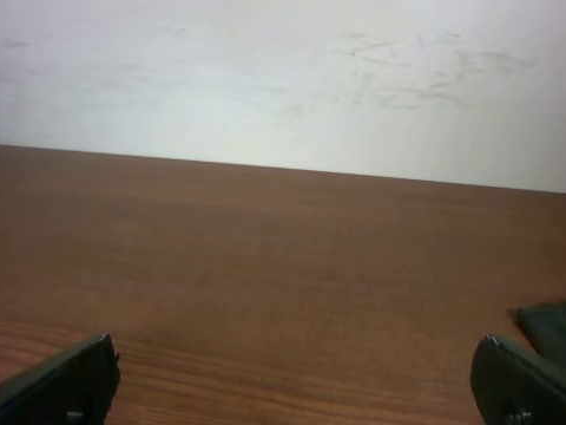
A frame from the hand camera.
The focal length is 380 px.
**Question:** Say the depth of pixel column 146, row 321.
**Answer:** 0.331 metres

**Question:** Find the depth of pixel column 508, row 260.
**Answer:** 0.423 metres

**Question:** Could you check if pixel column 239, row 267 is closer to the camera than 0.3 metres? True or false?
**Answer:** false

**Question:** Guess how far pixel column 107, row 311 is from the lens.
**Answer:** 0.341 metres

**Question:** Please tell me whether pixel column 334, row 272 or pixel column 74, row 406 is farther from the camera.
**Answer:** pixel column 334, row 272

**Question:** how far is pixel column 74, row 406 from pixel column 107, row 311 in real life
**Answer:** 0.288 metres

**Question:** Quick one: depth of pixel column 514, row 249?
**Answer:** 0.443 metres

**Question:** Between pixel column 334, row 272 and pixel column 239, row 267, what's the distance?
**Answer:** 0.098 metres

